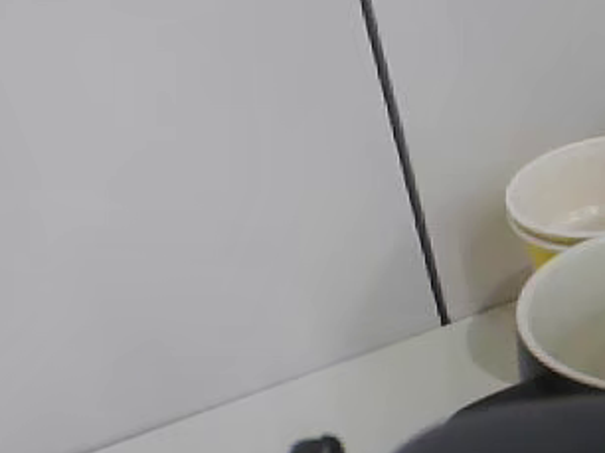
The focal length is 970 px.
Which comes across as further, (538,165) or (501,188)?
(501,188)

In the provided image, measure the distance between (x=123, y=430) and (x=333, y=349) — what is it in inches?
3.89

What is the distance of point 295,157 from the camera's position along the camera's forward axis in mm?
393

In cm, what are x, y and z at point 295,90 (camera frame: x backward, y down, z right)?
(-38.1, -5.3, -0.3)

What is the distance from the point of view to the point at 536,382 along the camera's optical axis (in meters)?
0.268

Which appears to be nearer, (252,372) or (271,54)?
(271,54)

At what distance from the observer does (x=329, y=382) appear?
427mm

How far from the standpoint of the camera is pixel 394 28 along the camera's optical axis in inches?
14.92

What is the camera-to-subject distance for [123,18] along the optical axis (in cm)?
35.6

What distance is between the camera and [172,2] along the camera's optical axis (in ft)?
1.170

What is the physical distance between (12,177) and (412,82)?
0.158 meters

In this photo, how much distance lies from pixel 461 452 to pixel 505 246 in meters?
0.352

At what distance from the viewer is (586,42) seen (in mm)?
401

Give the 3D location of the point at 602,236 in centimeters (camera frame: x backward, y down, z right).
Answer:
(-30.6, 0.3, 9.5)

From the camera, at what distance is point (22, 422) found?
41.8 cm

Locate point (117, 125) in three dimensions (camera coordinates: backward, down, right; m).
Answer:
(-0.372, -0.038, -0.070)

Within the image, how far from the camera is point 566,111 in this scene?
1.353 ft

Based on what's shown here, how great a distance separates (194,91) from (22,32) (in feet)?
0.209

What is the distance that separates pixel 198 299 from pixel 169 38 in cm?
11.1

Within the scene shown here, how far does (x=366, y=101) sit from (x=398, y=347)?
11.6cm
